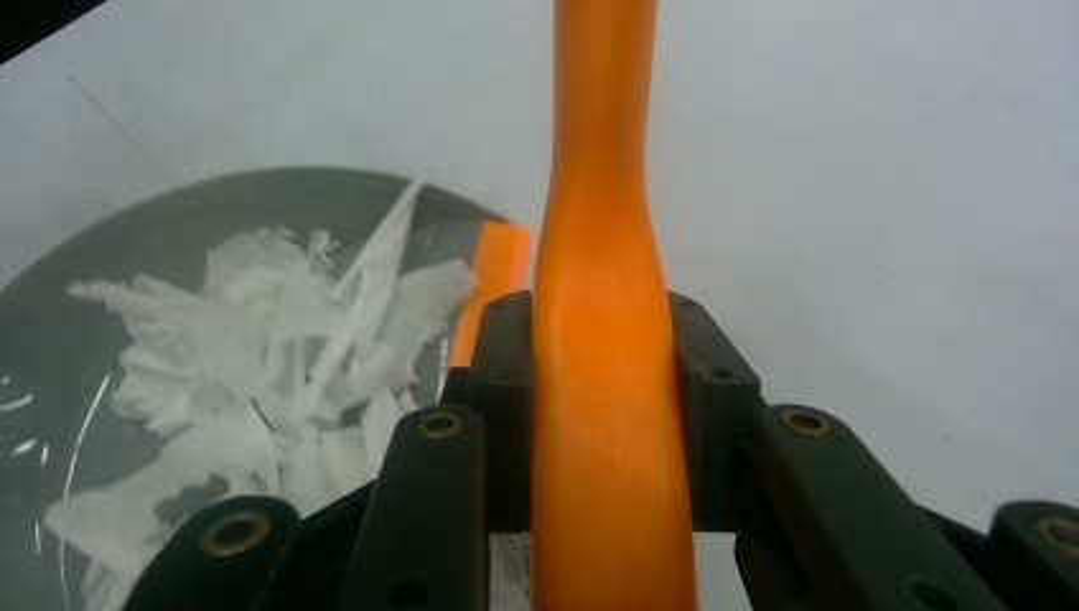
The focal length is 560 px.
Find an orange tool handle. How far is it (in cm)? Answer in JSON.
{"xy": [612, 523], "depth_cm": 7.1}
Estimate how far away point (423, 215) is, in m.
0.20
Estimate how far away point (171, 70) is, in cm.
27.3
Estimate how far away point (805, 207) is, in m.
0.18
